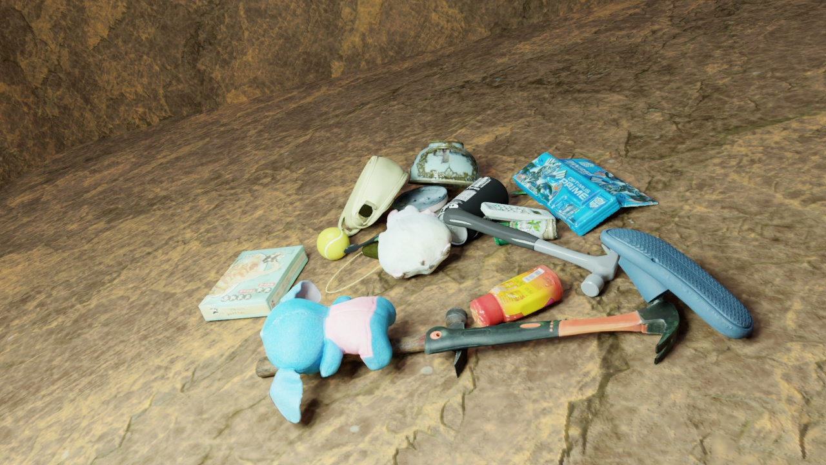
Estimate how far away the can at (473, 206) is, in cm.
113.3
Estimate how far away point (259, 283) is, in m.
1.132
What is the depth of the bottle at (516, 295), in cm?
87.8
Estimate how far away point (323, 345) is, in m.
0.789
